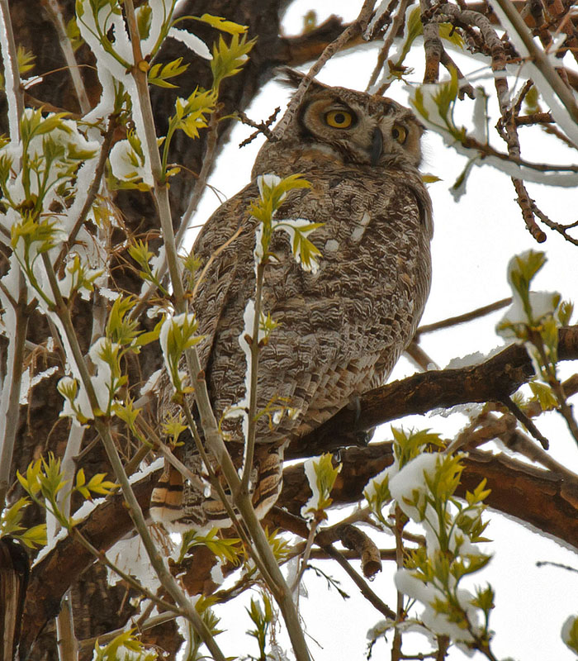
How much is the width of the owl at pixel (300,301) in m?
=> The real width of the owl at pixel (300,301) is roughly 0.23 meters.
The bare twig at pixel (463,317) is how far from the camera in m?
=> Looking through the camera, the bare twig at pixel (463,317) is about 1.38 meters away.
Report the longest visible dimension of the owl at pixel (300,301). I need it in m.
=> The estimated length of the owl at pixel (300,301) is 0.47 meters.
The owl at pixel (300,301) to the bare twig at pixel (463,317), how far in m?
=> The segment joining the owl at pixel (300,301) and the bare twig at pixel (463,317) has a length of 0.29 meters.
